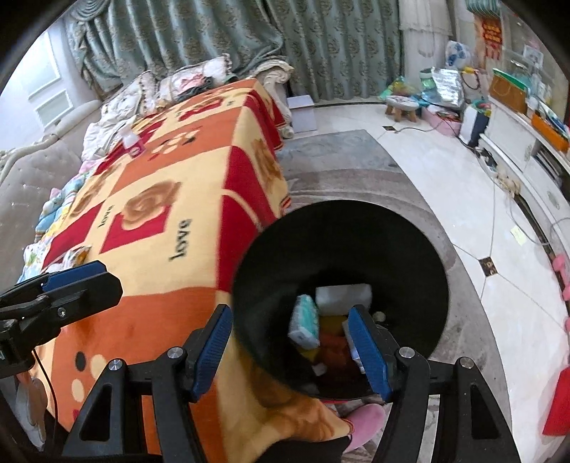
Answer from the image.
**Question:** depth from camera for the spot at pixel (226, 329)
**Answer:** 100mm.

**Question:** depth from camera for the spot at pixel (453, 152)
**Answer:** 1007mm.

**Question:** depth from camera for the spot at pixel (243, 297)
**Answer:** 211mm.

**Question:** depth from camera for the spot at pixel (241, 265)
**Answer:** 207mm.

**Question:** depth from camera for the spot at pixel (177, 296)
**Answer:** 190mm.

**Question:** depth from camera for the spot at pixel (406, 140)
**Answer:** 1120mm.

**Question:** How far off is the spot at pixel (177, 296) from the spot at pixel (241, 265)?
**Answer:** 70mm.

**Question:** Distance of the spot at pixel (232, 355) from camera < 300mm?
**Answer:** Yes.

